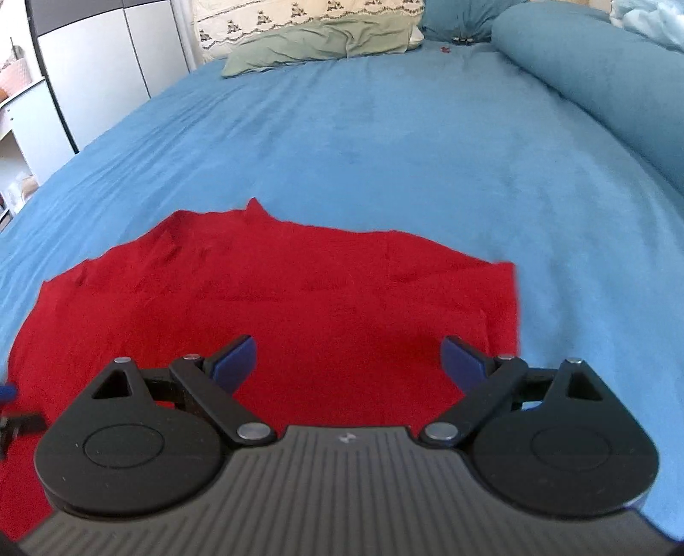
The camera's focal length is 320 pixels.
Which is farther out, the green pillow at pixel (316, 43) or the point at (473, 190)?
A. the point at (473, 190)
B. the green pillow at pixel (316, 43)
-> B
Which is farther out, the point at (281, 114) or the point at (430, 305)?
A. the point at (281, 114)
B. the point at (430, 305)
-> A
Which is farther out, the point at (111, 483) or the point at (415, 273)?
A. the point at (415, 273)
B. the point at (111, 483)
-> A
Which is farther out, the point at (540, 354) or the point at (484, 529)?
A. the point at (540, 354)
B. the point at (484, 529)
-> A
